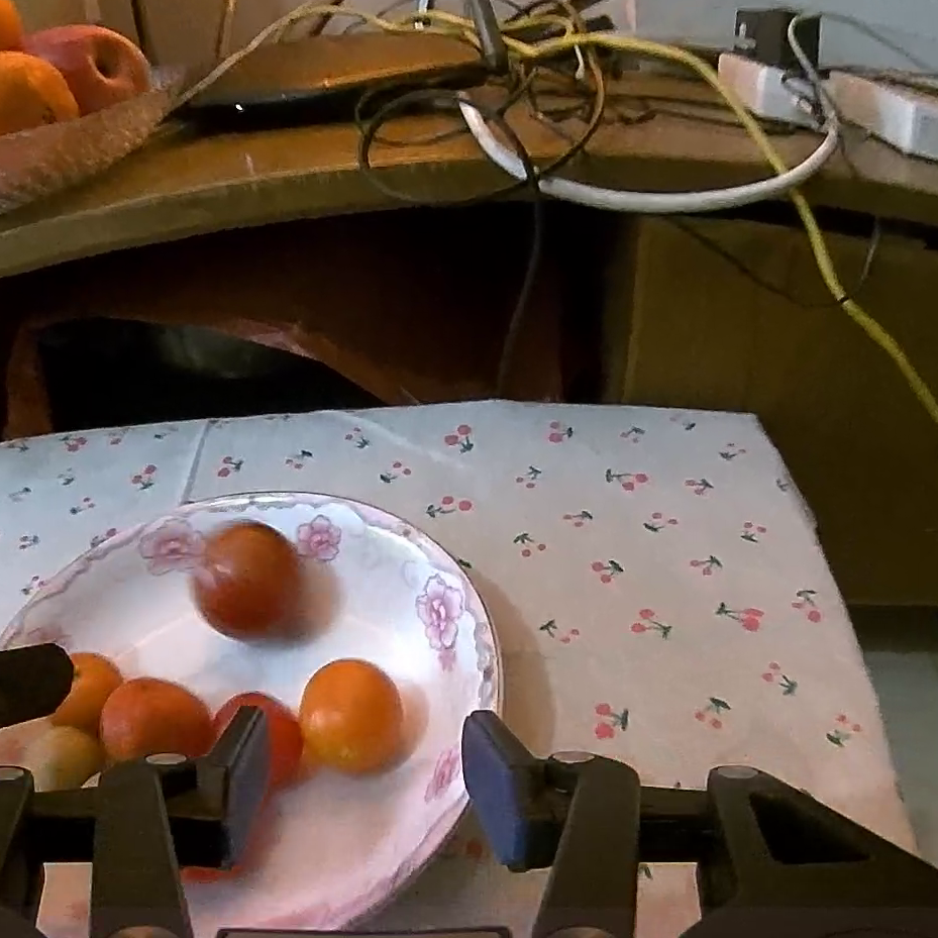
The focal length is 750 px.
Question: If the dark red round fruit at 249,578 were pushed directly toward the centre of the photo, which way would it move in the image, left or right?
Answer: Right

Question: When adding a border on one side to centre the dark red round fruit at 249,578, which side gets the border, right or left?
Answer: Left

